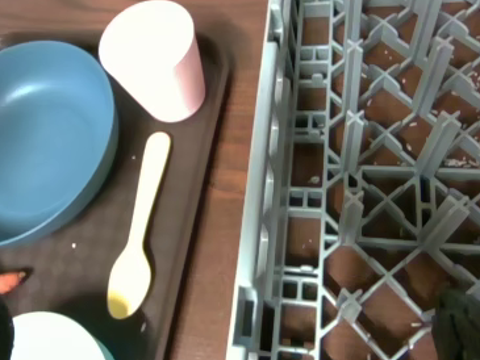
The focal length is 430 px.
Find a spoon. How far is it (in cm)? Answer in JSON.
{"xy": [129, 284], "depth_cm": 33.0}
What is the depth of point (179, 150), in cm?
37.7
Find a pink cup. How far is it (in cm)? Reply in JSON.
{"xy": [149, 55], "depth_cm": 33.0}
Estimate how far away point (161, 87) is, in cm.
33.1
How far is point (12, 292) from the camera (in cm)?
35.8
